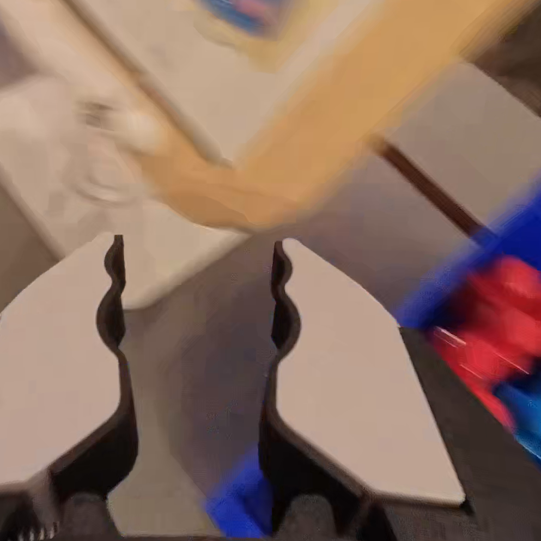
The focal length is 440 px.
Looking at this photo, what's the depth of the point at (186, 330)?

31.3 cm

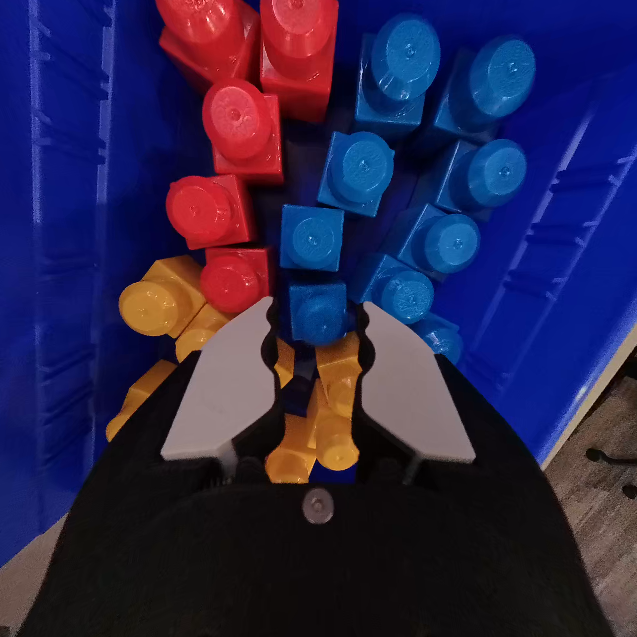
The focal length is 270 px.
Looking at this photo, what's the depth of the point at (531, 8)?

9.6 cm

